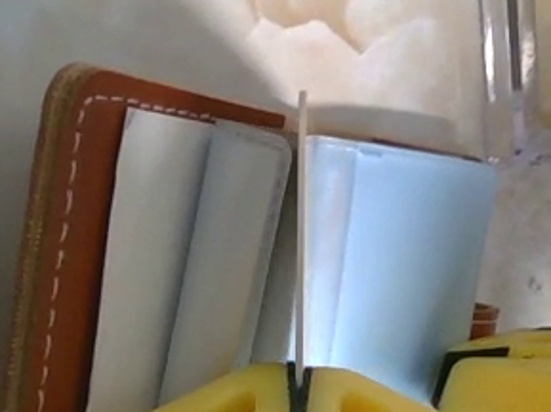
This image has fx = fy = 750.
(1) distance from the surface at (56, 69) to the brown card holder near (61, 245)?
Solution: 2.5 centimetres
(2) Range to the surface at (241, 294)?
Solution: 11.6 centimetres
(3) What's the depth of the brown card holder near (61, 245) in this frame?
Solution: 10.4 centimetres
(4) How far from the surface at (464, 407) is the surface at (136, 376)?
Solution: 8.2 centimetres
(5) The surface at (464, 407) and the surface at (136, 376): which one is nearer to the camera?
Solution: The surface at (136, 376)
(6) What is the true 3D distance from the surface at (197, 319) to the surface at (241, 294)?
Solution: 0.7 centimetres
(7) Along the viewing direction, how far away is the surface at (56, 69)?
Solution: 10.7 centimetres
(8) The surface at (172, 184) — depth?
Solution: 11.1 centimetres
